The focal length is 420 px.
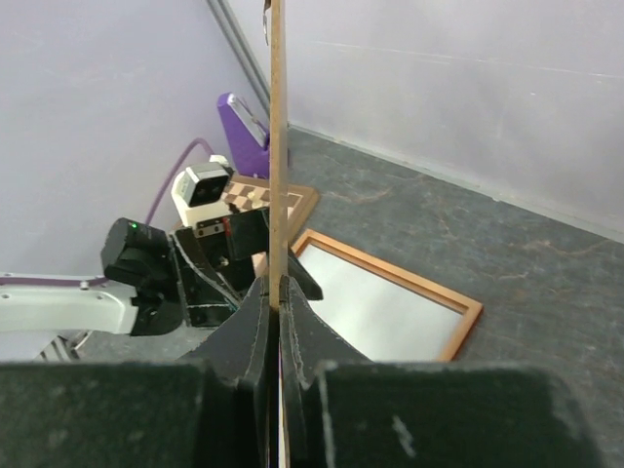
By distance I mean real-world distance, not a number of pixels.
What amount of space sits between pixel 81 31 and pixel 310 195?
0.502 meters

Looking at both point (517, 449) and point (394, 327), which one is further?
point (394, 327)

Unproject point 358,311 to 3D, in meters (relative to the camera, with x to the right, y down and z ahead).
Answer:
(0.073, 0.124, 0.680)

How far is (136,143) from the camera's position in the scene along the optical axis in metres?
0.845

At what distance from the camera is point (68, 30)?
683 millimetres

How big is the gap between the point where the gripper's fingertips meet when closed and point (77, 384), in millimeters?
118

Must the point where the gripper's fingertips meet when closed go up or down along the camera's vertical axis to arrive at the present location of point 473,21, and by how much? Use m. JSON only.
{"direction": "up", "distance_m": 0.282}

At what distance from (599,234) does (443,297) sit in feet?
0.766

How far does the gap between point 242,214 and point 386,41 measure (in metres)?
0.390

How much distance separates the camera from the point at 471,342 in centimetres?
59.4

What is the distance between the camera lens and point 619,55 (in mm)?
462

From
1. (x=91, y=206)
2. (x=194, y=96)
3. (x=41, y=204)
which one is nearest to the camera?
(x=41, y=204)

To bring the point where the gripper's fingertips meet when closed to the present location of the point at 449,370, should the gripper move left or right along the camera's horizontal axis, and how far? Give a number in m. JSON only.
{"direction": "right", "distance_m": 0.024}

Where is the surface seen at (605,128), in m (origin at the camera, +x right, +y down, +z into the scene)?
(0.352, -0.127, 0.531)

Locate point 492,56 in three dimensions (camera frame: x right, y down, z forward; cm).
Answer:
(23.1, -22.8, 55.7)

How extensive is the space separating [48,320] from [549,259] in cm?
65.9

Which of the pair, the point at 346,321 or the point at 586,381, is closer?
the point at 586,381

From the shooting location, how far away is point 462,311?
2.035ft

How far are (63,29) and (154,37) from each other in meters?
0.163

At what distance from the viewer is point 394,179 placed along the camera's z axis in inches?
32.25

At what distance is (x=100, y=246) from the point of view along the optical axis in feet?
2.870

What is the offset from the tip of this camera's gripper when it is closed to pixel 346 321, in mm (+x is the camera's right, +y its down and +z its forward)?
(67, 121, 527)

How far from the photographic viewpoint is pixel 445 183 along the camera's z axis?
772 millimetres

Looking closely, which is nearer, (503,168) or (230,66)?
(503,168)

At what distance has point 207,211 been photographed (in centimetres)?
43.6

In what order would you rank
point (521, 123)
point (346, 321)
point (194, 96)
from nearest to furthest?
point (521, 123) < point (346, 321) < point (194, 96)

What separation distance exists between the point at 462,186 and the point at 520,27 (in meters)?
0.294
